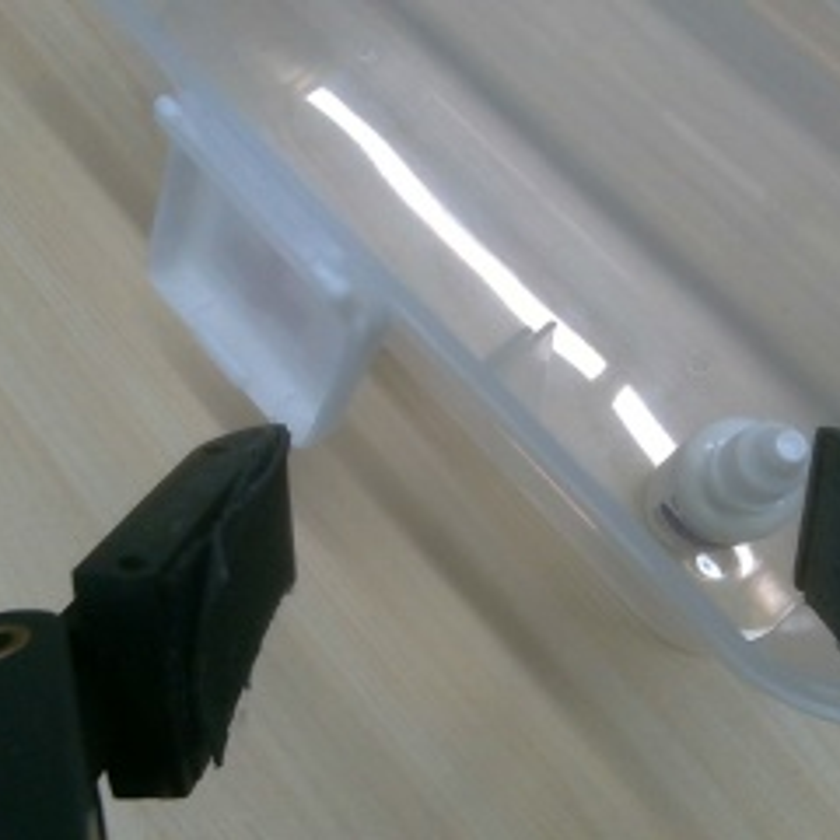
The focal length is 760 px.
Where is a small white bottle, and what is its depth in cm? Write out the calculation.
Location: (726, 491)
Opposite edges: (718, 420), (738, 544)
Apparent size = sqrt((738 - 718)**2 + (544 - 420)**2) = 126 px
Physical size ~ 3.0 cm
Distance = focal length * physical size / apparent size = 760 * 3.0 / 126 = 18.1 cm
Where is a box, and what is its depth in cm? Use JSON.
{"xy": [673, 215], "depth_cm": 25.6}
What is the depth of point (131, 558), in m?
0.068
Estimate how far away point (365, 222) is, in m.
0.258
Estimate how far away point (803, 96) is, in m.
0.265
